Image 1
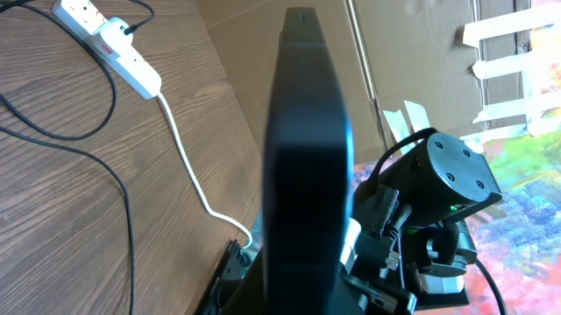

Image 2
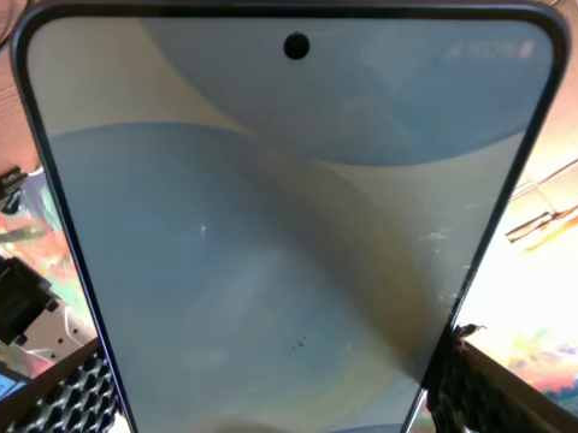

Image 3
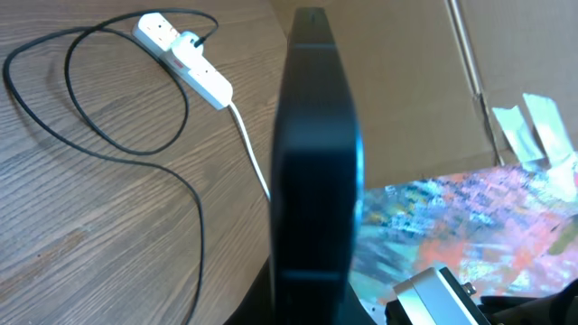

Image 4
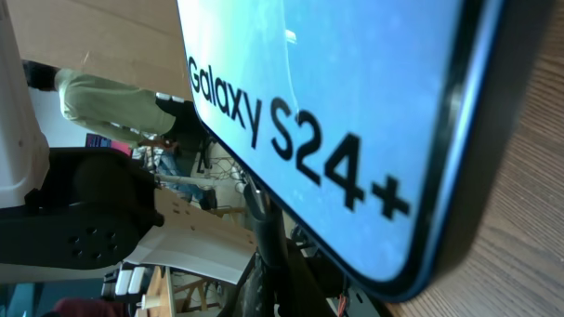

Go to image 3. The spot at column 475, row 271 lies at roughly 103.5cm from the camera.
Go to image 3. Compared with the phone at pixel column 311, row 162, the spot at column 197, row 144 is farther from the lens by 49.7cm.
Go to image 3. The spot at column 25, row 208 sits 32.6cm from the camera.
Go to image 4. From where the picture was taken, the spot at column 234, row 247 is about 33.2cm away.
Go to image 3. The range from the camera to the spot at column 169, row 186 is 47.3cm.
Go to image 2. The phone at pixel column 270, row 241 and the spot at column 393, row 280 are 2.7cm apart.
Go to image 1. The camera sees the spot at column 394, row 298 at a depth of 19.0cm.
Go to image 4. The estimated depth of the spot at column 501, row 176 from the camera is 32.9cm.
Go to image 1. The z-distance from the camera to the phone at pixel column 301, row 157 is 4.4cm.
